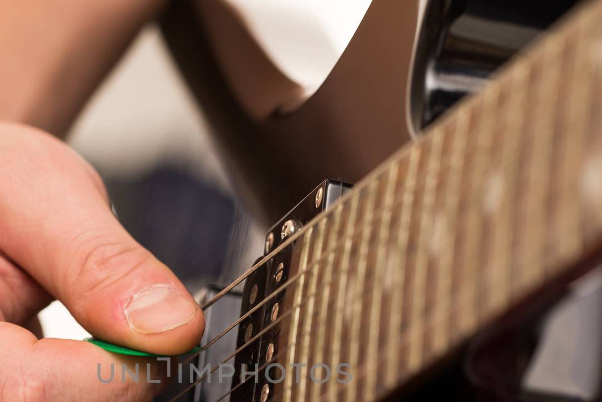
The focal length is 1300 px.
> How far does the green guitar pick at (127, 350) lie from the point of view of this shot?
~32.5 cm.
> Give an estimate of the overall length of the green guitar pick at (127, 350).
~2.8 cm.
